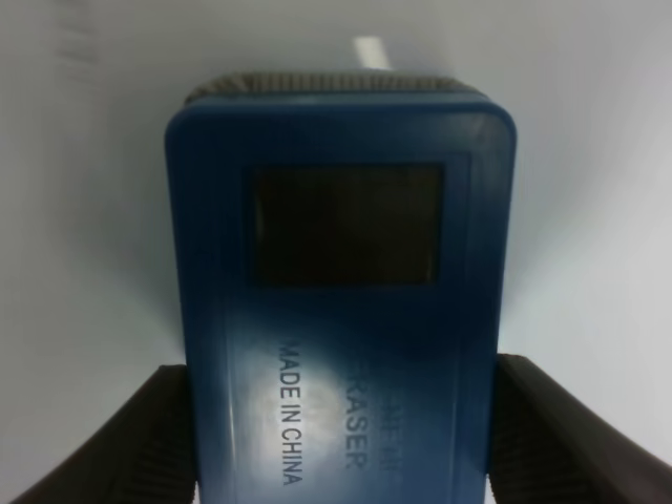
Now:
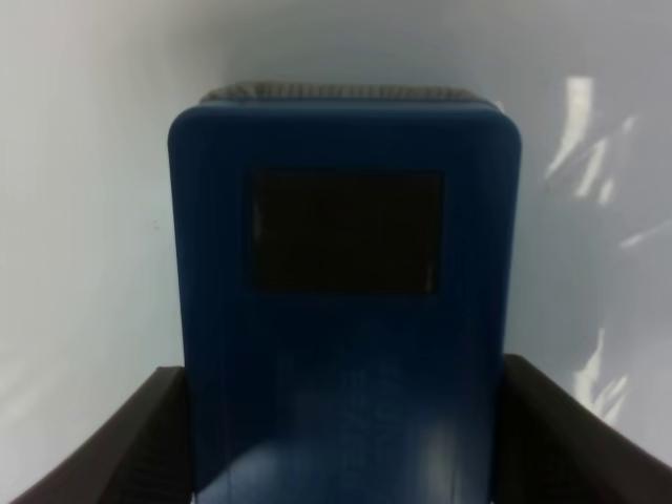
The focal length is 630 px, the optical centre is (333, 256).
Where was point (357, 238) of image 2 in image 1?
moved
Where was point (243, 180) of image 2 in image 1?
moved
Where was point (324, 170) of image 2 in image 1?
moved
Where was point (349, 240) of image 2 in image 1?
moved
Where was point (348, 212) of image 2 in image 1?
moved
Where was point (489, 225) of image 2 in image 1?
moved
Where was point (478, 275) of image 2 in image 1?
moved
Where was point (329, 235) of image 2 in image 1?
moved
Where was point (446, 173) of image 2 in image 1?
moved
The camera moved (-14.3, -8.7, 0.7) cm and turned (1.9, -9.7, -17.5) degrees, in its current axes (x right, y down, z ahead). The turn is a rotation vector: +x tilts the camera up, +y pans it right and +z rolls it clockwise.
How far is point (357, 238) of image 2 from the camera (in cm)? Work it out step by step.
In image 1: it moved, so can't triangulate
Depth ≈ 9.6 cm
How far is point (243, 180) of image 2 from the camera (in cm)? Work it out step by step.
In image 1: it moved, so can't triangulate
Depth ≈ 9.4 cm
